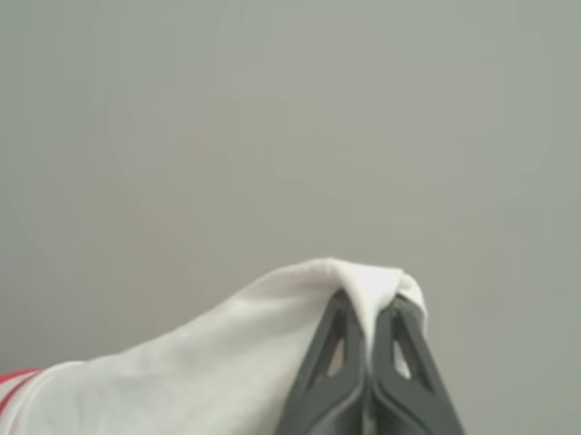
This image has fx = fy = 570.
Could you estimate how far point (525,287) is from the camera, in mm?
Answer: 335
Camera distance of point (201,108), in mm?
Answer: 387
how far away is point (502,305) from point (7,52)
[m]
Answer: 0.381
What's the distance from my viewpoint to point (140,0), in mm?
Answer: 390
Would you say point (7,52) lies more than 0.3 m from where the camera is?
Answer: Yep.
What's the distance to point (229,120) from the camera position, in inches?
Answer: 15.1
